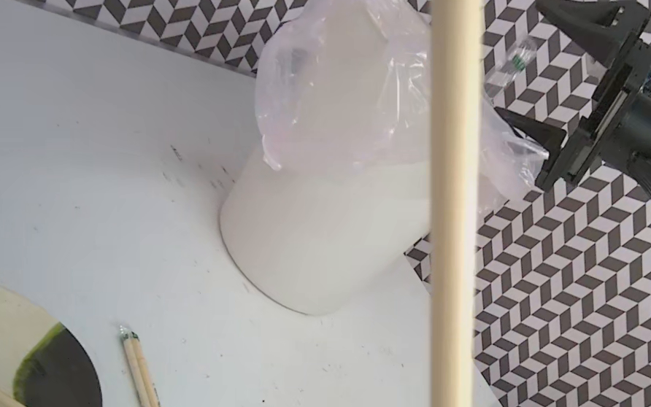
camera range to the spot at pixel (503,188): 38.1 cm
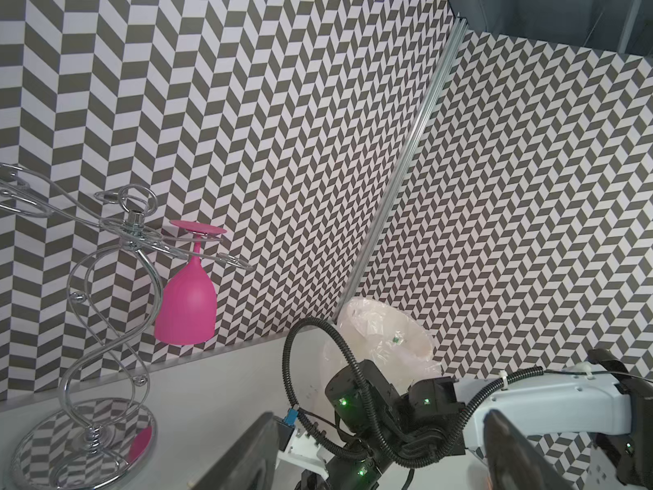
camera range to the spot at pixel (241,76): 47.3 cm
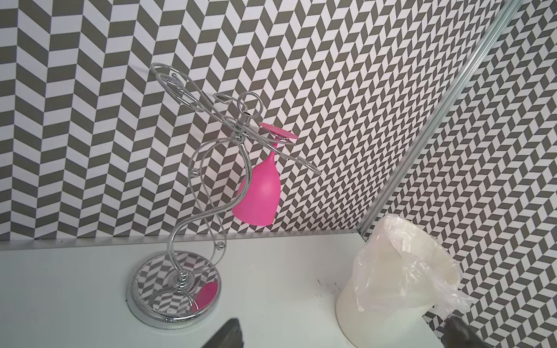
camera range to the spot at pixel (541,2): 55.1 cm
